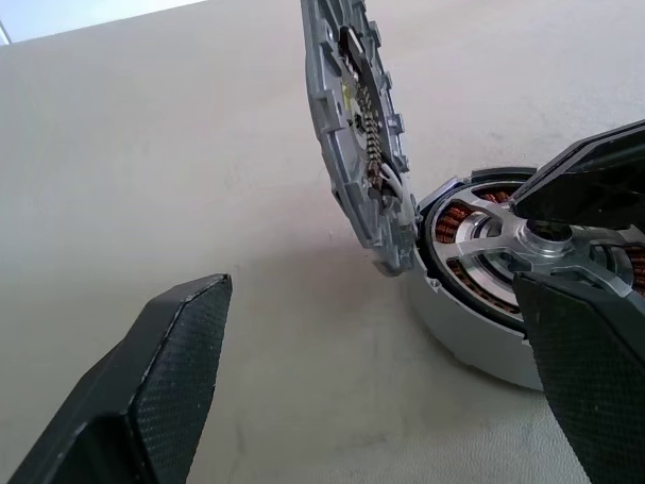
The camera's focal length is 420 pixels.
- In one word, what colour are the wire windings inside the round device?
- Copper
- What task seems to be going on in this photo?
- A gripper seems to be taking apart or putting together a round motor-like device.
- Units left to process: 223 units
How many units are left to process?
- There are 223 units left to process.
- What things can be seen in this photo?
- Black gripper fingers, an opened motor-like device, a grey metal cover, a pale tabletop
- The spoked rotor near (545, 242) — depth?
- About 5.3 inches.
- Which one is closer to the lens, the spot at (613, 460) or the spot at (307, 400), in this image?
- The spot at (613, 460).
